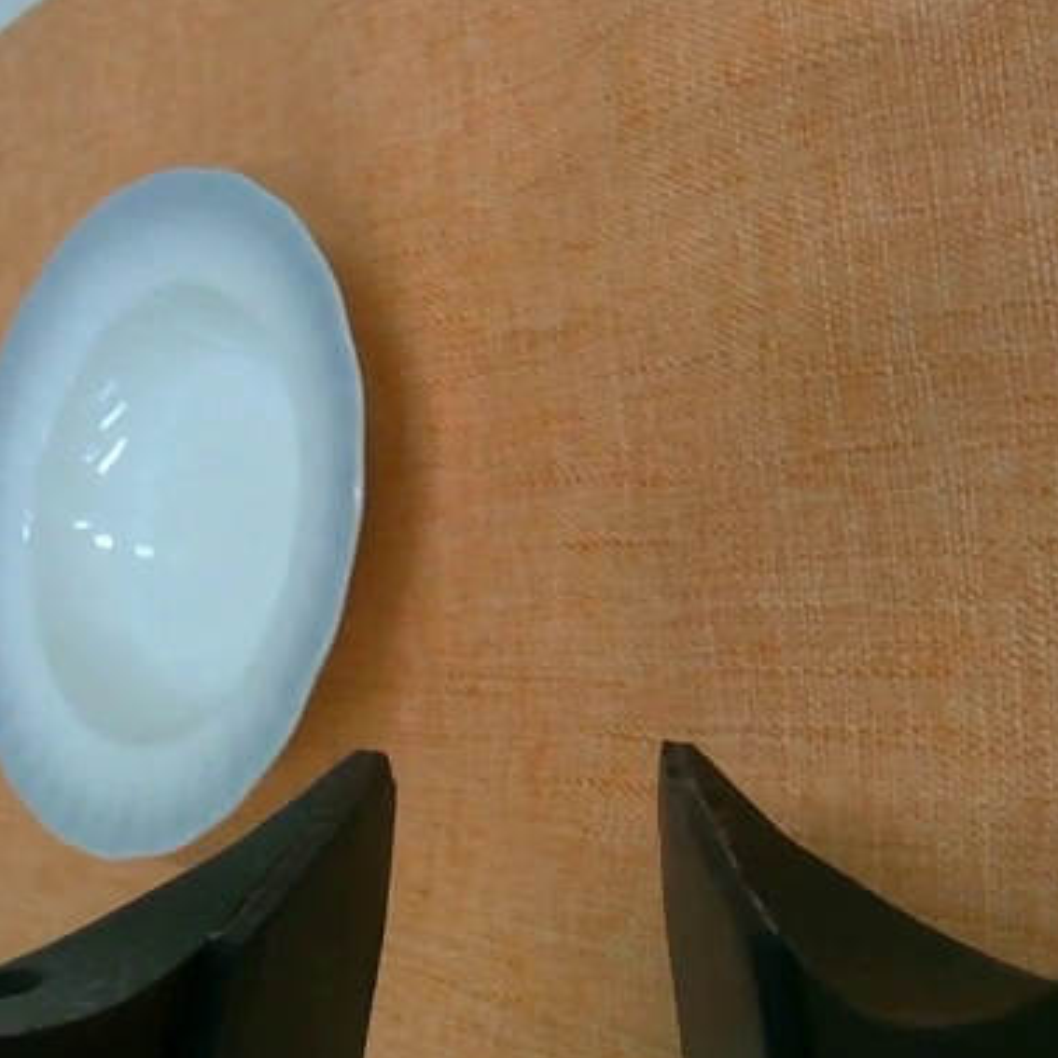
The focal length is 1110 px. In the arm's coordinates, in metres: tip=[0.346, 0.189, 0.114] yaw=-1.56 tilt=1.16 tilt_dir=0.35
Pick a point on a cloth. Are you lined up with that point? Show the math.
Cloth: at (838, 454)
Where the gripper would land if it went straight down: (760, 782)
Error right in the image ≈ 0.019 m
Error up in the image ≈ 0.058 m
Image right, in the arm's axes = (cos(yaw), sin(yaw)) = (cos(-1.56), sin(-1.56)) = (0.011, -1.000)
Image up, in the arm's axes = (-sin(yaw), cos(yaw)) = (1.000, 0.011)
Move = error right · image right + error up · image up = 0.019 · (0.011, -1.000) + 0.058 · (1.000, 0.011) = (0.058, -0.018) m
Goal = tip + move = (0.346, 0.189) + (0.058, -0.018) = (0.404, 0.171) m
Length of the move = √(0.058² + (-0.018)²) = 0.061 m
Lined up (within 0.02 m)? 0.061 ≥ 0.02, so no
